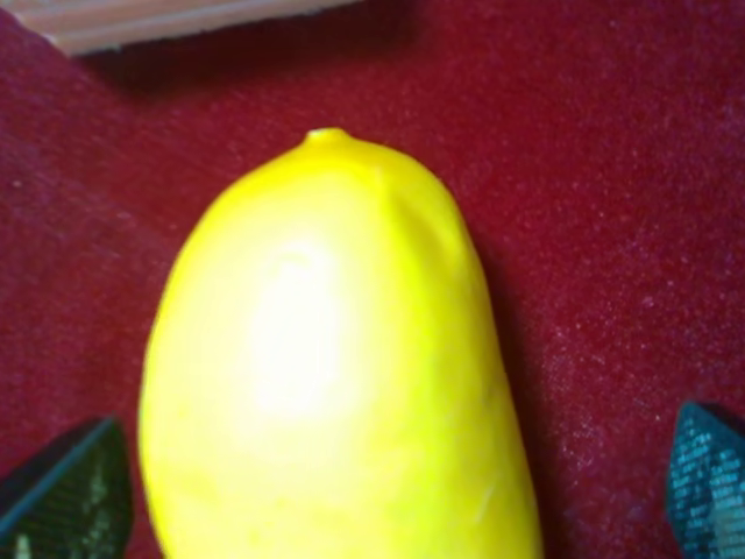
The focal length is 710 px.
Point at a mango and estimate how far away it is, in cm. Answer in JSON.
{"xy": [338, 351], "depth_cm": 9.5}
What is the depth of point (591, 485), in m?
0.147
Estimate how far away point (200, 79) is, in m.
0.150
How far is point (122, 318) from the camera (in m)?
0.150
